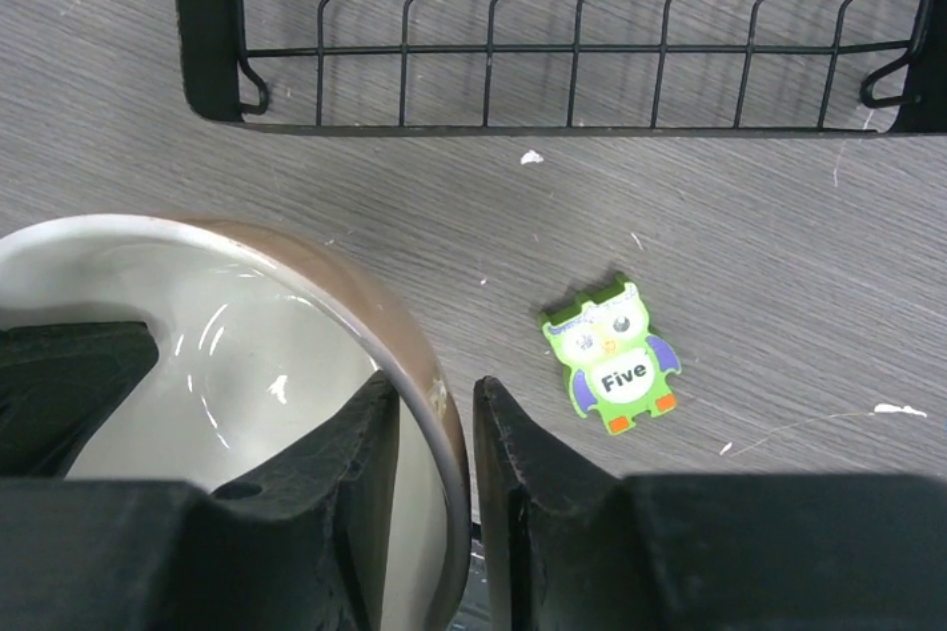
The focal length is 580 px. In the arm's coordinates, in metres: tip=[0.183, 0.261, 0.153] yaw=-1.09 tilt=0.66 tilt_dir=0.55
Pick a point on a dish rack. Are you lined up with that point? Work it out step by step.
Dish rack: at (933, 79)
Where the gripper would land if it went straight down: (453, 292)
Error right in the image ≈ 0.189 m
Error up in the image ≈ 0.093 m
Image right, in the arm's axes = (cos(yaw), sin(yaw)) = (cos(-1.09), sin(-1.09)) = (0.462, -0.887)
Image up, in the arm's axes = (-sin(yaw), cos(yaw)) = (0.887, 0.462)
Move = error right × image right + error up × image up = 0.189 × (0.462, -0.887) + 0.093 × (0.887, 0.462) = (0.170, -0.125) m
Target = tip + move = (0.183, 0.261) + (0.170, -0.125) = (0.353, 0.136) m
Length of the move = √(0.170² + (-0.125)²) = 0.211 m
Lined up (within 0.02 m)? 0.211 ≥ 0.02, so no
